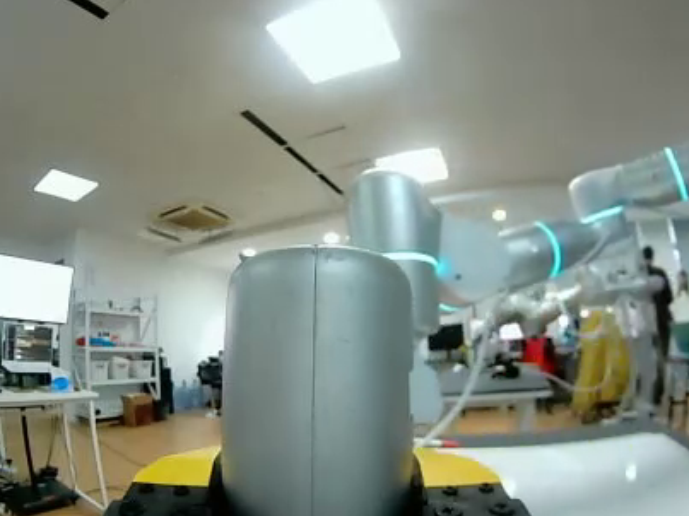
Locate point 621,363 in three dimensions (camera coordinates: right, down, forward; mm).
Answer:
(2604, 881, 2541)

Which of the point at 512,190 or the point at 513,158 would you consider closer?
the point at 513,158

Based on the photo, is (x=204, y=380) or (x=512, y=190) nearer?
(x=512, y=190)

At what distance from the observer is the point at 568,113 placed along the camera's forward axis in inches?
95.40

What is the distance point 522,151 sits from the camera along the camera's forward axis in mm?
3078

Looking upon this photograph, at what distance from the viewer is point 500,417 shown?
11.295 feet

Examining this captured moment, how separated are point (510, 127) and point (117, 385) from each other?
528.6 centimetres

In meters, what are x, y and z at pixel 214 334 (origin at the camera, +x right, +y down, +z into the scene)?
(-2.088, 1.203, 5.474)

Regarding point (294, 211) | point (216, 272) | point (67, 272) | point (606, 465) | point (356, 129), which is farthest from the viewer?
point (216, 272)

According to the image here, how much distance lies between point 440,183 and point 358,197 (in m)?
3.639

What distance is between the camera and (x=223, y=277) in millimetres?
5865

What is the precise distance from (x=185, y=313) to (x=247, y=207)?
2.176 m

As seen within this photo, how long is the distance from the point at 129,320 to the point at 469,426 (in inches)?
177.46

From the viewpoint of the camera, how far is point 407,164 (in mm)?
3353

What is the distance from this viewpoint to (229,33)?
1.708 meters

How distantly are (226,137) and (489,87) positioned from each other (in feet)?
6.746

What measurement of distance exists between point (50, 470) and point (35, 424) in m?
1.992

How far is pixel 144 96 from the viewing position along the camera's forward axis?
2.049m

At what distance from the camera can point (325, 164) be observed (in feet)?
10.960

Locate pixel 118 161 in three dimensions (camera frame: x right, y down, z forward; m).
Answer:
(-2.004, -0.930, 2.737)

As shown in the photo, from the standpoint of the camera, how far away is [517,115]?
2.551 meters

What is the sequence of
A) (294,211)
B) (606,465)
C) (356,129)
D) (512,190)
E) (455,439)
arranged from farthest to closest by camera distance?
(294,211), (512,190), (356,129), (455,439), (606,465)

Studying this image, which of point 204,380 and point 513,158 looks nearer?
point 513,158
